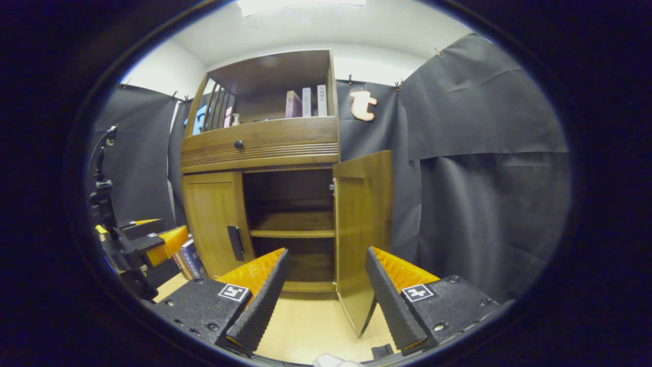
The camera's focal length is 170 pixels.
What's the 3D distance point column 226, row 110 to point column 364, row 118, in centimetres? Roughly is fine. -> 88 cm
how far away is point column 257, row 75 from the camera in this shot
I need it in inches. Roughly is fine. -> 23 in
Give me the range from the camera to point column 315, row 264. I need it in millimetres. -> 710 mm
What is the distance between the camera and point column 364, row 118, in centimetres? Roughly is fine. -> 99 cm
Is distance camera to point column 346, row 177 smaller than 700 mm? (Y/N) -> Y
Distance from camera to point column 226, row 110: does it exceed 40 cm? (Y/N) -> Y
